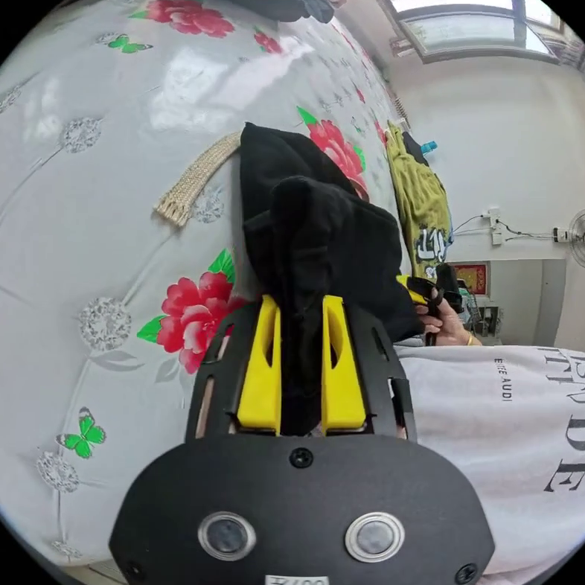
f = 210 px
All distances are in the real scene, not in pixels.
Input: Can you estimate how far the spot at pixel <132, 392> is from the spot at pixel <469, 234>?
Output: 2.054 metres
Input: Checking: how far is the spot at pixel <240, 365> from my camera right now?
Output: 0.078 metres
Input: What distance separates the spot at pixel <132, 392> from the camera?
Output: 0.106 metres
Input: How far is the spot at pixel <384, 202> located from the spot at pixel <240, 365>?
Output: 0.565 metres
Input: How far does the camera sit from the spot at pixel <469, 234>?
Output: 1.309 metres
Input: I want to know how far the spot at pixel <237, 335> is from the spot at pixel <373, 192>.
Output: 0.476 metres
